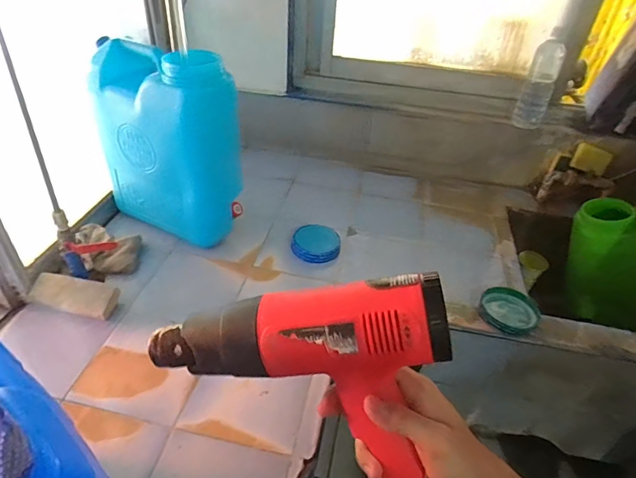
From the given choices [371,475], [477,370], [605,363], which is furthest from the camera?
[477,370]

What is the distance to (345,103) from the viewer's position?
1411 millimetres

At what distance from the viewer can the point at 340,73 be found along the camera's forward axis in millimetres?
1358

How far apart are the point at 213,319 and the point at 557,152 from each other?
1.231 meters

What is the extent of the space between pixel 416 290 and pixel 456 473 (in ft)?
0.448

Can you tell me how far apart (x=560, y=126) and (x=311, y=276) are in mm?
881

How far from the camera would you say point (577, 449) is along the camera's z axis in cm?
110.5

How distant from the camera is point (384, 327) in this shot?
0.318 meters

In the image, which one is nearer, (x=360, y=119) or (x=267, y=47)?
(x=267, y=47)

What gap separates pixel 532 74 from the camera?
1222mm

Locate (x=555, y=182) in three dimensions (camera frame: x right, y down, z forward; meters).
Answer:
(0.731, -0.175, 1.340)

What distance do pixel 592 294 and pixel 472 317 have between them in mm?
545

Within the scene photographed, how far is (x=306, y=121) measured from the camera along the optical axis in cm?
140.6

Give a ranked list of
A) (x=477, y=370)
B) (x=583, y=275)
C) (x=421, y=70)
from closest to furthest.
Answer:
(x=477, y=370)
(x=583, y=275)
(x=421, y=70)

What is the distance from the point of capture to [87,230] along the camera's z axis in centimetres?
100.6

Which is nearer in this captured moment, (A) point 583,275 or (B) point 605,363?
(B) point 605,363

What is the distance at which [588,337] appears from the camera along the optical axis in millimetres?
898

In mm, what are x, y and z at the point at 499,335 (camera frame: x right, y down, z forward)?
(377, 201, 907)

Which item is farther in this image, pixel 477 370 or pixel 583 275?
pixel 583 275

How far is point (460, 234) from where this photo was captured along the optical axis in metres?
1.165

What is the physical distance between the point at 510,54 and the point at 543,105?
0.576 ft

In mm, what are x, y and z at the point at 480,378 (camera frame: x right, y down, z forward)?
(383, 328, 1025)

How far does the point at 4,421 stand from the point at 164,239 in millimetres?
788
